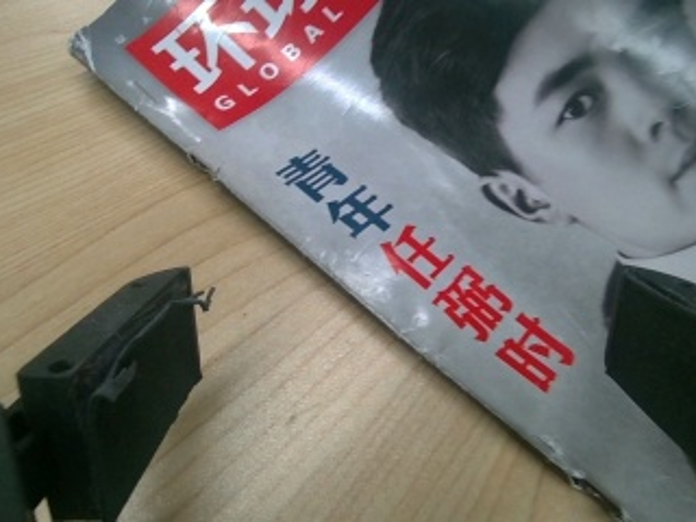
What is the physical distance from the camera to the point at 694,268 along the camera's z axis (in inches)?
5.47

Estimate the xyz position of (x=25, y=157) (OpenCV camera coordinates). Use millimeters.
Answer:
(-96, -31, 140)

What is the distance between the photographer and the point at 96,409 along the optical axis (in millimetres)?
60

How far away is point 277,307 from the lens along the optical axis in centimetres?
12.2

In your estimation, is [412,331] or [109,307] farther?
[412,331]

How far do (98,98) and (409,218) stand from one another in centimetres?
11.2

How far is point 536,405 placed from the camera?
0.109 meters

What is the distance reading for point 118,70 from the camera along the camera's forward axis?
155mm

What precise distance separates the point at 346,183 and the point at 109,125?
80 mm

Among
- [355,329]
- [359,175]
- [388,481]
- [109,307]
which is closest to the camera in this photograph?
[109,307]

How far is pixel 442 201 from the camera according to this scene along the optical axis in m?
0.143

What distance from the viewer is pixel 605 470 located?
0.333 feet

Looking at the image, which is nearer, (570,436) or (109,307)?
(109,307)

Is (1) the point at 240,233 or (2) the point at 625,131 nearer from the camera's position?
(1) the point at 240,233

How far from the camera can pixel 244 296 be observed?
4.81 inches

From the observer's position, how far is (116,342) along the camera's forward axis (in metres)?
0.065

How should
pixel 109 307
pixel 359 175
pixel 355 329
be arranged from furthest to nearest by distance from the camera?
pixel 359 175 > pixel 355 329 > pixel 109 307

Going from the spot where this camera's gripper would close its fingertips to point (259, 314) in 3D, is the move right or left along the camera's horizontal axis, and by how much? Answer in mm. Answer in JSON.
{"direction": "left", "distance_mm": 33}

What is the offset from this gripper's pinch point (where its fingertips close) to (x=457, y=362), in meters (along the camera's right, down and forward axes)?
(0.016, 0.018, 0.002)

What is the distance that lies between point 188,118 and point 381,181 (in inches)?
2.56

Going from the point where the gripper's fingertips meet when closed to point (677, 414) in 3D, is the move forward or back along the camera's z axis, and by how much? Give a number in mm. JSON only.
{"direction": "back", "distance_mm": 39}

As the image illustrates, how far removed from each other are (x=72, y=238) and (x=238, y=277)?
0.046 m

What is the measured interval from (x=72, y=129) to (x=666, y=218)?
194 millimetres

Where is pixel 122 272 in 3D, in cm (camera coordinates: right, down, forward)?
(-5.8, 0.3, 12.2)

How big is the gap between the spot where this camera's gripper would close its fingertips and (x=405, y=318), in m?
0.011

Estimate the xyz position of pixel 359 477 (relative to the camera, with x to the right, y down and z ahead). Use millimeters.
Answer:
(3, 47, 101)

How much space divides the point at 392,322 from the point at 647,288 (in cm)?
5.7
